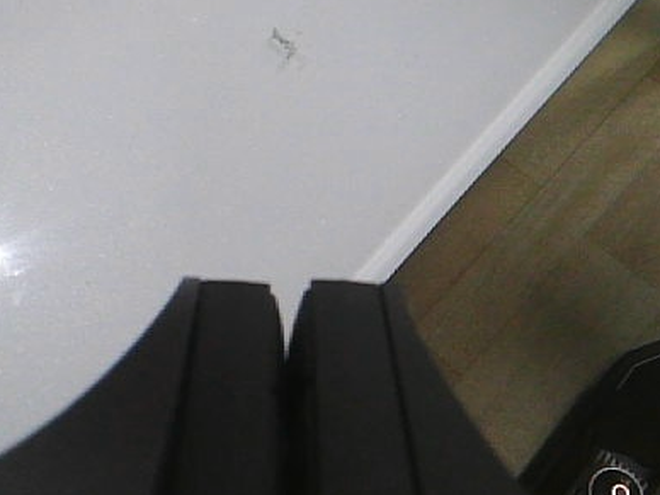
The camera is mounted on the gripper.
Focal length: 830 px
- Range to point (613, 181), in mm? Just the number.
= 1105
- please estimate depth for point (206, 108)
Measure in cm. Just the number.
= 34.9
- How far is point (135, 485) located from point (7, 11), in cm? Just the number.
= 35.7
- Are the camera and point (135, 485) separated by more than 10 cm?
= No
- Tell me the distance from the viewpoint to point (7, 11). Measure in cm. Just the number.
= 37.7
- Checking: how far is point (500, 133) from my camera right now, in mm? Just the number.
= 332
